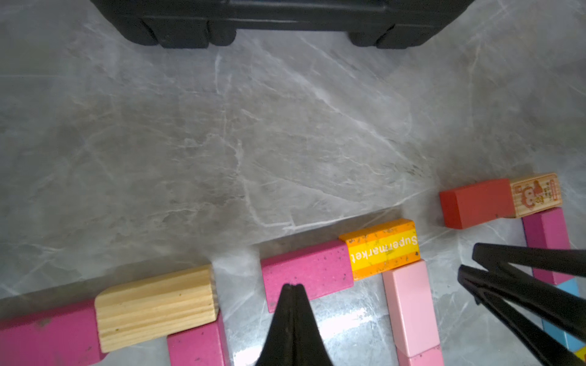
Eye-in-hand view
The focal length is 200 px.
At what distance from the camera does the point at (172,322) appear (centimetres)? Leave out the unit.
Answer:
11.8
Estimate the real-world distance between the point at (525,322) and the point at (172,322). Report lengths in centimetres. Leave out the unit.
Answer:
20.3
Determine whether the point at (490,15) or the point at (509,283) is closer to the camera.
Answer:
point at (509,283)
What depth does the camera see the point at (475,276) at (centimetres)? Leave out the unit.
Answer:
12.7
